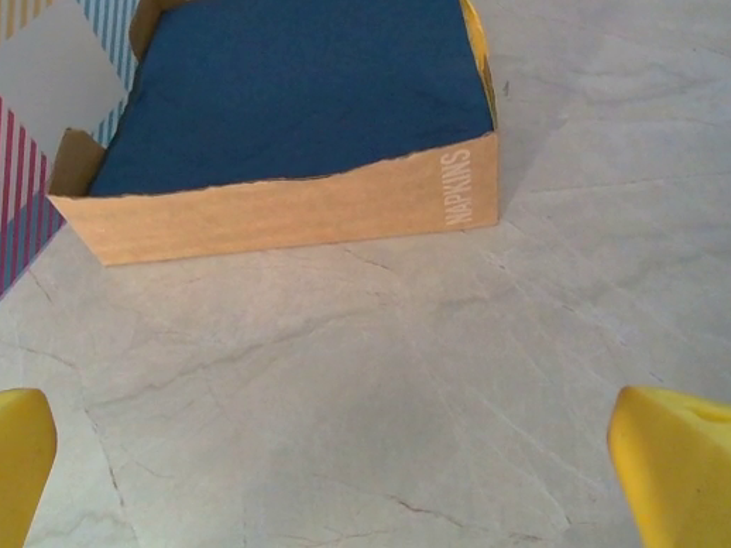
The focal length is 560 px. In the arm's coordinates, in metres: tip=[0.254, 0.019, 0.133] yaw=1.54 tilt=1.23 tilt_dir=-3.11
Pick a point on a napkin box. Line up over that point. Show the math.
Napkin box: pixel (306, 110)
Spot straight below the gripper: below the image
Gap right in the image ≈ -0.024 m
Gap up in the image ≈ 0.197 m
Image right, in the arm's axes = (cos(yaw), sin(yaw)) = (cos(1.54), sin(1.54)) = (0.031, 1.000)
Image up, in the arm's axes = (-sin(yaw), cos(yaw)) = (-1.000, 0.031)
Move = gap right * image right + gap up * image up = -0.024 * (0.031, 1.000) + 0.197 * (-1.000, 0.031) = (-0.198, -0.018) m
Goal = tip + move = (0.254, 0.019) + (-0.198, -0.018) = (0.056, 0.001) m
Distance to move = sqrt((-0.198)^2 + (-0.018)^2) = 0.199 m
Lined up before the move (within 0.02 m)? 0.199 >= 0.02, so no
